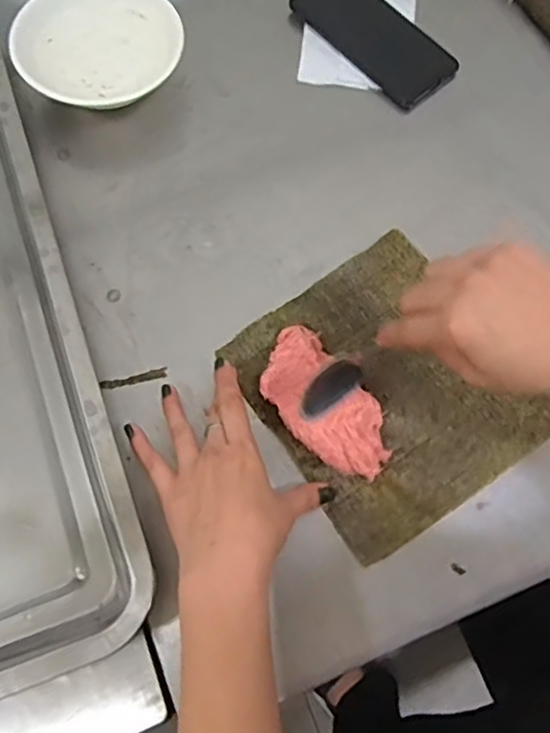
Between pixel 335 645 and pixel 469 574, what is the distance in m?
0.105

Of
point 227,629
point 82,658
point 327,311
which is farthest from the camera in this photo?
point 327,311

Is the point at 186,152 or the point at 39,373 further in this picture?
the point at 186,152

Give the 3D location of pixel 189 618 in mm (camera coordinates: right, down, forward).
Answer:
(-46, 135, 354)

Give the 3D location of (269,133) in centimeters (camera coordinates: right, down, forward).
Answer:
(-0.5, -20.9, 57.1)

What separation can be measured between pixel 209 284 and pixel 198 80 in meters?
0.214

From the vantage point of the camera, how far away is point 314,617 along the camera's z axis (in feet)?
1.485

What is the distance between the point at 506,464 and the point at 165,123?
1.347 ft

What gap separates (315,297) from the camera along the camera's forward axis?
0.522 m

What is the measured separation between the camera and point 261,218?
540 millimetres

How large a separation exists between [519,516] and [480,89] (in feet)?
1.316

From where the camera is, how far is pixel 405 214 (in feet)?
1.774

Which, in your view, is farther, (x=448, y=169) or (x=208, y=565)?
(x=448, y=169)

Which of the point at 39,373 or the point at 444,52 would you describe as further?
the point at 444,52

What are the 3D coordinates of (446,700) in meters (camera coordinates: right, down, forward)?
(0.282, 0.550, 1.095)

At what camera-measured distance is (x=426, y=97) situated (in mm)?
603

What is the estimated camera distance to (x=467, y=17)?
63.7cm

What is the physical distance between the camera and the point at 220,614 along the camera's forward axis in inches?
13.59

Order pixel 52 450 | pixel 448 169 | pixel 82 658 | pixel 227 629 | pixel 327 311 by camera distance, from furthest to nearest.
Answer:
pixel 448 169
pixel 327 311
pixel 52 450
pixel 82 658
pixel 227 629

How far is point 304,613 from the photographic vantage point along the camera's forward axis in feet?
1.488

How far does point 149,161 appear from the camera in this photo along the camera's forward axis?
56.2 centimetres

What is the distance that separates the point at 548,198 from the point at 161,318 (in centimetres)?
34.9

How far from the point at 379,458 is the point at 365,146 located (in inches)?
11.17
